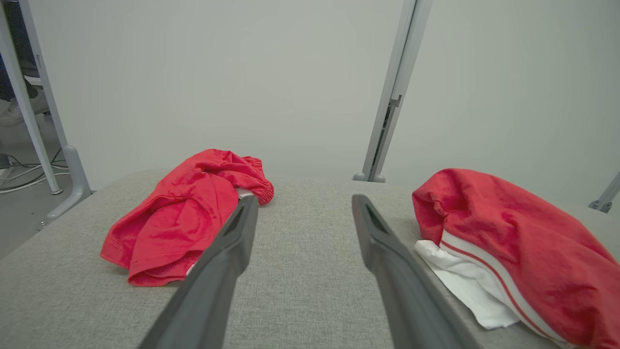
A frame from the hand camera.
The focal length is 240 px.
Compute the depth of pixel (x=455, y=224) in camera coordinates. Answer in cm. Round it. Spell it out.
Twenty-five centimetres
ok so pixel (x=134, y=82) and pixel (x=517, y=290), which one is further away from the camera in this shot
Pixel (x=134, y=82)
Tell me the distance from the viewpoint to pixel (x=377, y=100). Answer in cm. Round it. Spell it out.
Seventy-one centimetres
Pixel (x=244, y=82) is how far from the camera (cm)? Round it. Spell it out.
Sixty-seven centimetres
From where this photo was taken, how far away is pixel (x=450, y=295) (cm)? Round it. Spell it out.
Twenty-three centimetres
